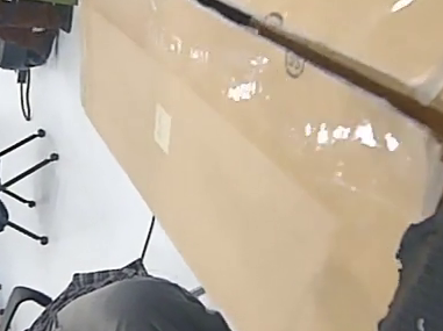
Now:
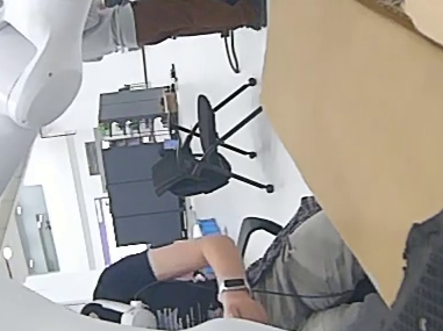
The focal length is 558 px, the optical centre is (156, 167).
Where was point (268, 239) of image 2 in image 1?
[36, 311]
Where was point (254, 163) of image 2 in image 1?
[32, 213]
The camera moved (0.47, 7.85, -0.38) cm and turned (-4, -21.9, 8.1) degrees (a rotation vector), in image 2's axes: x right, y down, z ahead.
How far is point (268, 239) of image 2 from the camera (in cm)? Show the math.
In image 1: (36, 311)
Lens distortion: small
With the camera's turn undone = (36, 311) rotated by (4, 21.9, -8.1) degrees = (270, 270)
Disparity in y = 270 - 239 = 31 px
Pixels from centre = 270 - 167 = 103 px
Depth = (focal length · move down - pixels from centre · move ahead) / disparity = (558 · 7.85 - 103 · (-0.38)) / 31 = (4380.3 - (-39.14)) / 31 = 4419.44 / 31 = 142.6 cm
